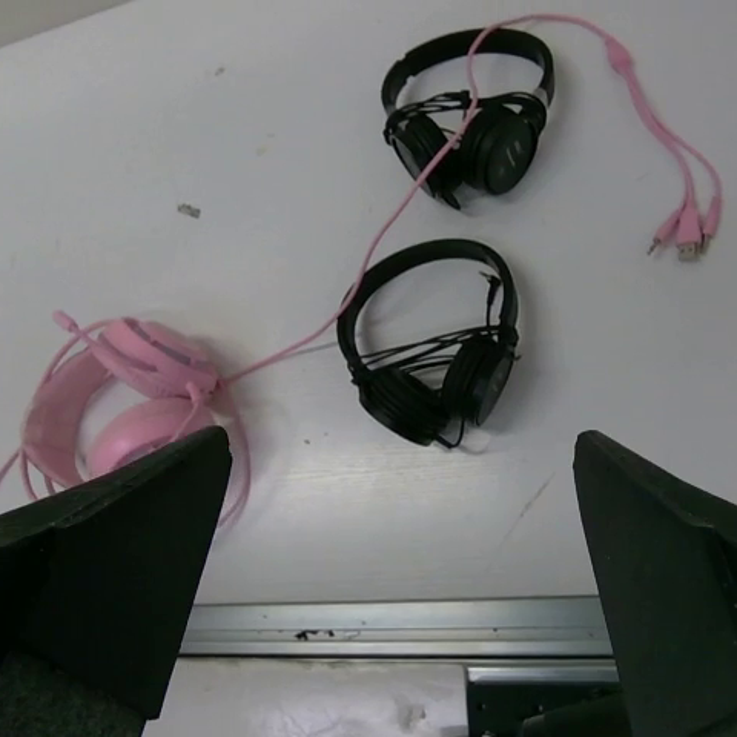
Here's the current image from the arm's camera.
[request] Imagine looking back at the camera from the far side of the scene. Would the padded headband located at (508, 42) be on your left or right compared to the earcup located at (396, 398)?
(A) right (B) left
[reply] (B)
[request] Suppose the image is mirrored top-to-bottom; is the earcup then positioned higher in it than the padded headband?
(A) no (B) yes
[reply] (B)
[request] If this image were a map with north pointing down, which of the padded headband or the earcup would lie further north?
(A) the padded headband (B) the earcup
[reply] (B)
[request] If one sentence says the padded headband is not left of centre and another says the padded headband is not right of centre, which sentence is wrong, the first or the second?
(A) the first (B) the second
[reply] (B)
